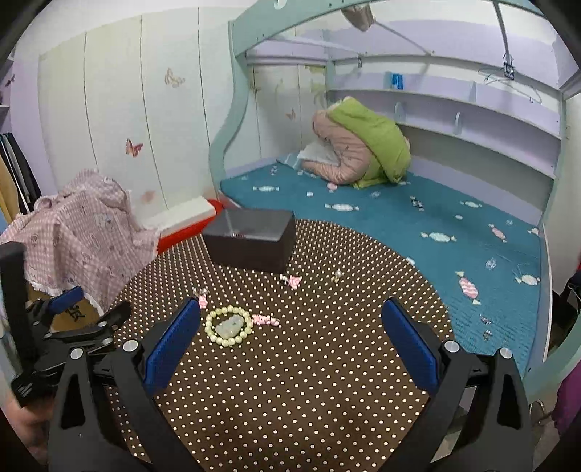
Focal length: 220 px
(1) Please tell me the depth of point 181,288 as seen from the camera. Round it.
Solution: Approx. 0.35m.
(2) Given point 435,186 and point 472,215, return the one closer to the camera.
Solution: Point 472,215.
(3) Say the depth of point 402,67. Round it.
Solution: Approx. 1.12m.
